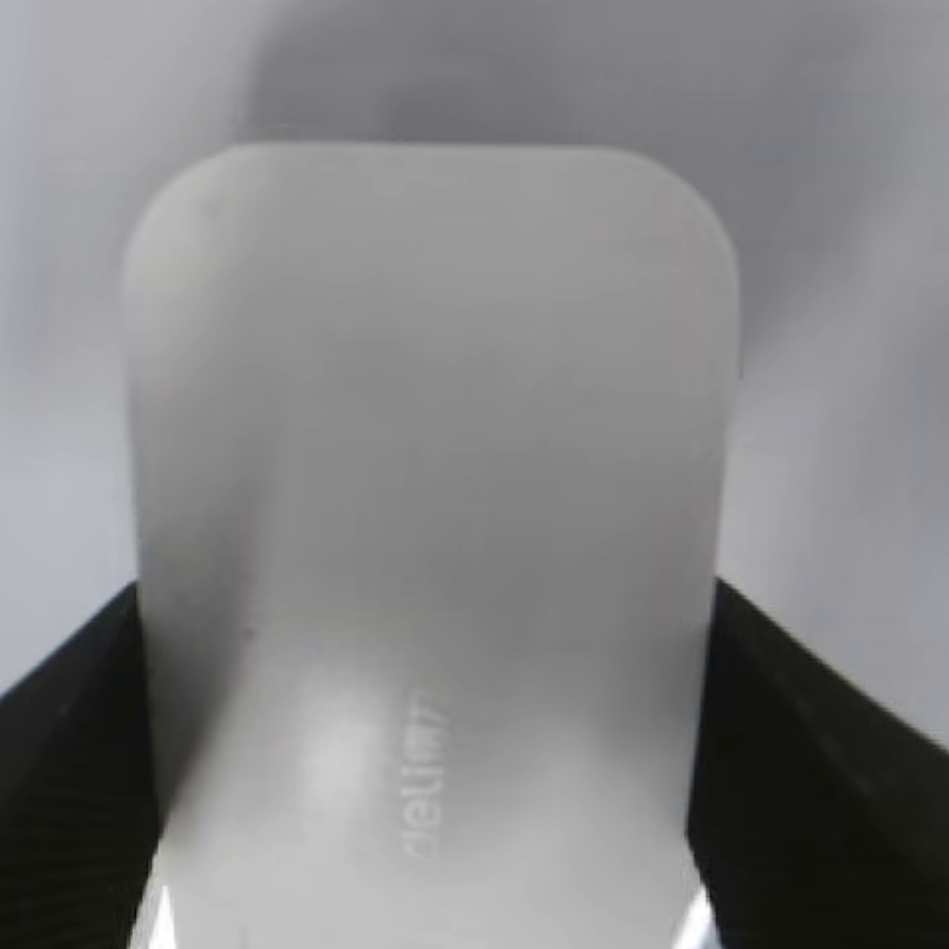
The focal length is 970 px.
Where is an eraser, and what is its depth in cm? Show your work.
Pixel: (430, 517)
Edges: (139, 545), (714, 545)
Apparent size = 714 - 139 = 575 px
Real size ≈ 5.9 cm
Depth = focal length · real size / apparent size = 970 · 5.9 / 575 = 10.0 cm
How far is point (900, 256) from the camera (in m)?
0.166
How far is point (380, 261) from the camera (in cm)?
9.1
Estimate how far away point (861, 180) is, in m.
0.162
